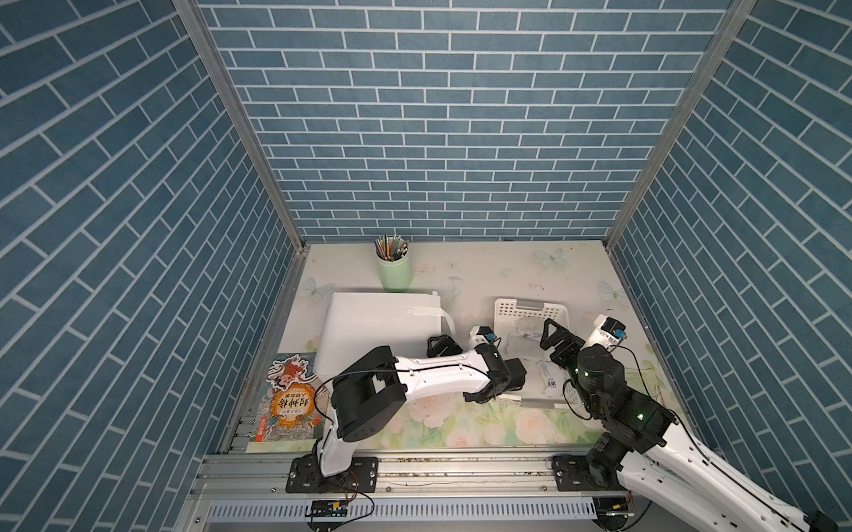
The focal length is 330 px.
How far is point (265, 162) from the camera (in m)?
0.997
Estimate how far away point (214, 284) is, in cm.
80.1
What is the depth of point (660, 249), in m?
1.000
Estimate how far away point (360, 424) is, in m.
0.460
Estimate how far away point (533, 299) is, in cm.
109.5
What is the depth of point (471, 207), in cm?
114.6
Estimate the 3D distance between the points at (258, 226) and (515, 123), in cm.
82.5
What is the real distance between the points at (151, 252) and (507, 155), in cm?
90.1
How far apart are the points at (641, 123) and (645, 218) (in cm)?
30.8
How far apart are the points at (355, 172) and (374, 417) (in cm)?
81.3
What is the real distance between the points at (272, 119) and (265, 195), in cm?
24.9
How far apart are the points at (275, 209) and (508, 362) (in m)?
0.927
